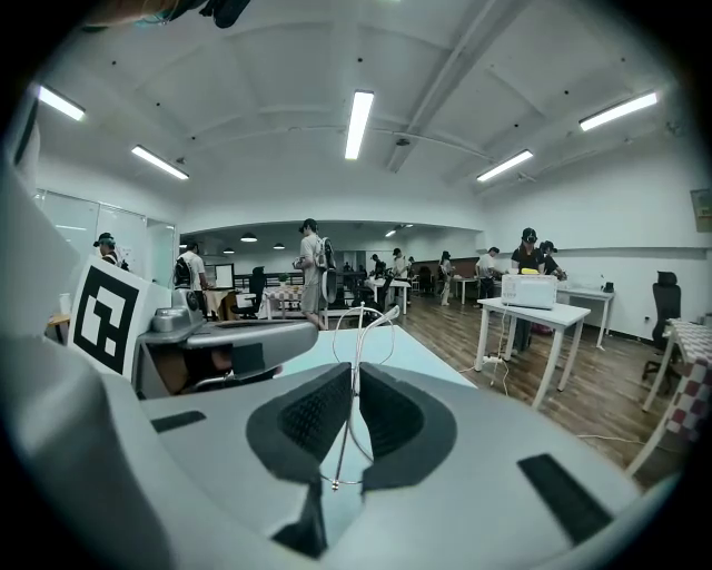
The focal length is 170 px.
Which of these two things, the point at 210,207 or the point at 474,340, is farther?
the point at 210,207

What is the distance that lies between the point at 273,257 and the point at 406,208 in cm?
421.0

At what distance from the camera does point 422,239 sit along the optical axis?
17.191 ft

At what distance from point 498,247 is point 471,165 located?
204.8 cm

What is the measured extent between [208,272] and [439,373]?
11.013 feet

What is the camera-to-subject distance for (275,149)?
2.605m

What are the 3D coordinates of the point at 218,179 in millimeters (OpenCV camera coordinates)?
(-3061, -2298, 2766)

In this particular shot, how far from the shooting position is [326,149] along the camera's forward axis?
9.098 ft

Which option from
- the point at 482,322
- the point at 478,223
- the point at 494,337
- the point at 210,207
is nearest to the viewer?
the point at 482,322

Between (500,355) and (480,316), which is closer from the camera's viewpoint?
(500,355)

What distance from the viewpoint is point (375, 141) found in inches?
98.64

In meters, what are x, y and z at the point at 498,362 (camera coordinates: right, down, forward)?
(1.541, 0.859, 1.368)

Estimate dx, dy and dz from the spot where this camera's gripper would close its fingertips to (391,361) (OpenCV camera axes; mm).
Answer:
(128, 215, 425)

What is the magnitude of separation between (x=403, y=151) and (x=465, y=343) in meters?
3.413

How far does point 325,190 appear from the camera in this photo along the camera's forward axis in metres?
3.157

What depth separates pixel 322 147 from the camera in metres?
2.710

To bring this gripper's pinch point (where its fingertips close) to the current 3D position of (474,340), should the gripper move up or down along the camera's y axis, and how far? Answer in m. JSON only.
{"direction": "down", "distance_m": 0.777}

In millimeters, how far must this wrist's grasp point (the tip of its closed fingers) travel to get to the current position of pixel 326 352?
548

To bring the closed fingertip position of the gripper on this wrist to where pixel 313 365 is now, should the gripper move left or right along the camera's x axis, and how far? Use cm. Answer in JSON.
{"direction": "left", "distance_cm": 13.1}

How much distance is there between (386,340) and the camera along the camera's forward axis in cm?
70.3

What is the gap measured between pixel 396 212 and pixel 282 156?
2.725m

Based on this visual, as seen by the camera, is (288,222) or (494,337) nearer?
(494,337)

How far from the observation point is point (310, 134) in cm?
230.8

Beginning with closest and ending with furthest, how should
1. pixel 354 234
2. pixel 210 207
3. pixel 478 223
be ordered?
pixel 210 207, pixel 478 223, pixel 354 234

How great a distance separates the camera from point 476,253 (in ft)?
13.051

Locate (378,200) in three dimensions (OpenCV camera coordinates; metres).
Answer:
(0.495, -1.730, 3.327)

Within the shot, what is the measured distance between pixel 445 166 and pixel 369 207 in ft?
6.386
